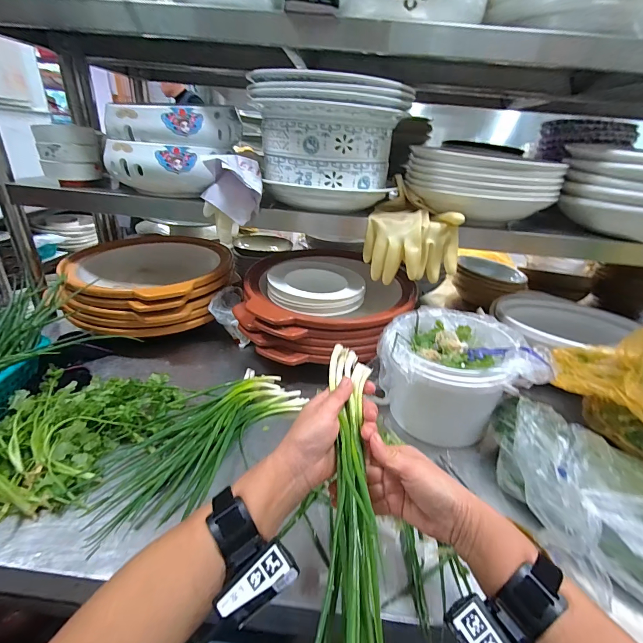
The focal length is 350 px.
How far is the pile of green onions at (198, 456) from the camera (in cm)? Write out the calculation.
Edges: (87, 542), (300, 392)
True span ≈ 40.9 cm
Span in the image = √((300 − 87)² + (542 − 392)²) = 261 px
Depth = focal length × true span ÷ span in the image = 350 × 40.9 ÷ 261 = 54.8 cm
